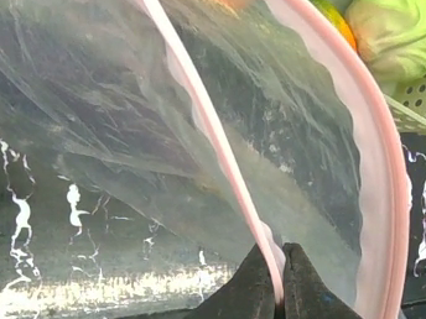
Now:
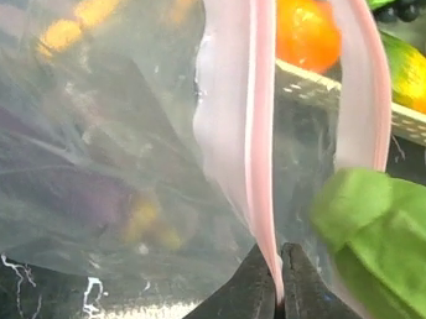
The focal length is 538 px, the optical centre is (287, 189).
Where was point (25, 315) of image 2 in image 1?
out of view
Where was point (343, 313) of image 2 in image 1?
on the gripper
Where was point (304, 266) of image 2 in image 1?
on the gripper
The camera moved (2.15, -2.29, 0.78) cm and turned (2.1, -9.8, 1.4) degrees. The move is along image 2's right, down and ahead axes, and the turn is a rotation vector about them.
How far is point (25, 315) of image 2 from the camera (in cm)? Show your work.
Match in image 1: out of view, so can't triangulate
Depth ≈ 35.3 cm
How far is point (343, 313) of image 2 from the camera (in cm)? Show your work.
Match in image 1: it moves with the camera, so can't triangulate
Depth ≈ 9.3 cm
